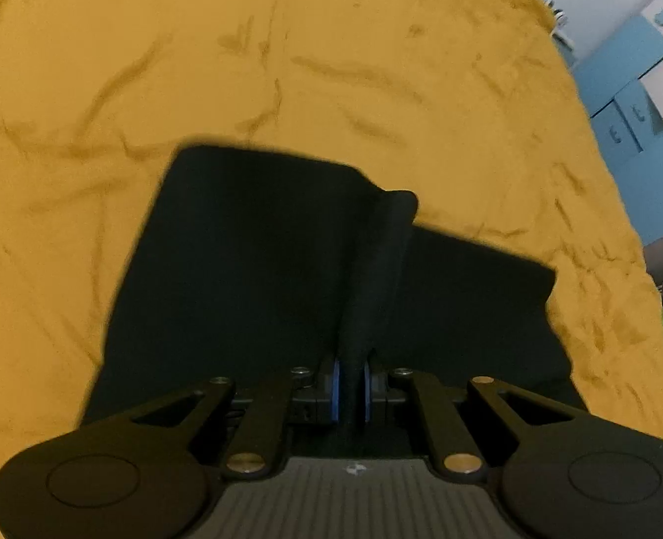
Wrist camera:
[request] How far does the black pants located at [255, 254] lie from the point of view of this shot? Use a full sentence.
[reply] Measured from the camera, the black pants located at [255, 254] is 7.6 in away.
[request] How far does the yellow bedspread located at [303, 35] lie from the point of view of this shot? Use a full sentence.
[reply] Measured from the camera, the yellow bedspread located at [303, 35] is 13.2 in away.
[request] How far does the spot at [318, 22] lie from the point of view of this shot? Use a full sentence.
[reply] Measured from the camera, the spot at [318, 22] is 14.0 in away.
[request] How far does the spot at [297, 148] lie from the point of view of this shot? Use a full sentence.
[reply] Measured from the camera, the spot at [297, 148] is 10.6 in away.
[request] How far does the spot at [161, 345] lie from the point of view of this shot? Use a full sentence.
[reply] Measured from the camera, the spot at [161, 345] is 6.2 in away.
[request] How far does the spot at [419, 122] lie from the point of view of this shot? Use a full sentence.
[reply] Measured from the camera, the spot at [419, 122] is 13.1 in away.
